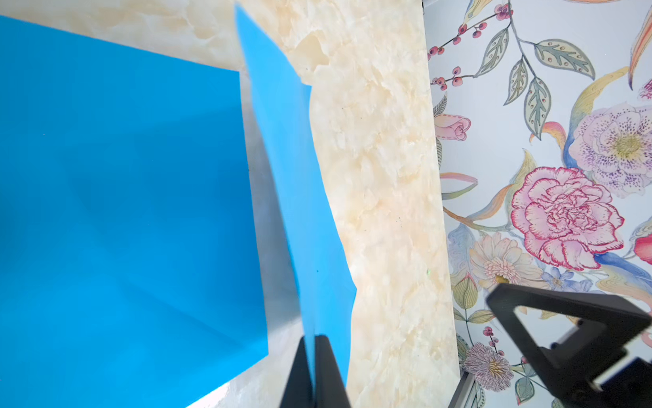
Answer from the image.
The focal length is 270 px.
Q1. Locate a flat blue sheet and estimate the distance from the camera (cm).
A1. (103, 216), 12.6 cm

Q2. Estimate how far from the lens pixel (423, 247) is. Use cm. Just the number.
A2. 40.7

